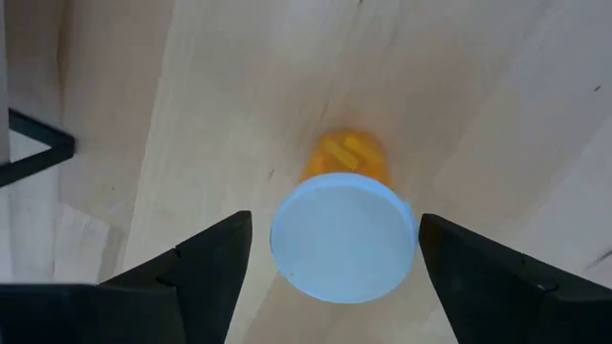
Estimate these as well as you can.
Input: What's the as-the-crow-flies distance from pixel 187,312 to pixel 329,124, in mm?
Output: 106 millimetres
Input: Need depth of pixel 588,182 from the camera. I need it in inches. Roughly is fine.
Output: 6 inches
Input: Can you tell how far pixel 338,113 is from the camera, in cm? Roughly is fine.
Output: 14 centimetres
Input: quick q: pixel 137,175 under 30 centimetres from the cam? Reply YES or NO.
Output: YES
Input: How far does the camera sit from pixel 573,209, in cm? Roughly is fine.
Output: 15 centimetres
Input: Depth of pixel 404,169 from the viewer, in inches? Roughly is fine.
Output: 6 inches
